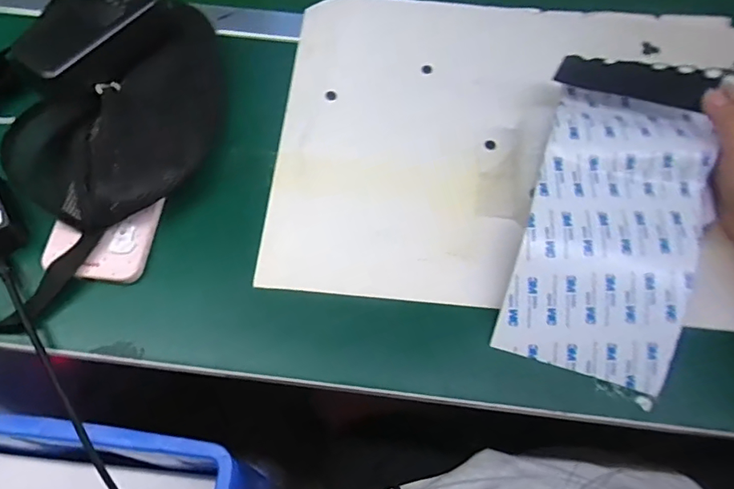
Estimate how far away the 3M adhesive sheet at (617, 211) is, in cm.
41.5
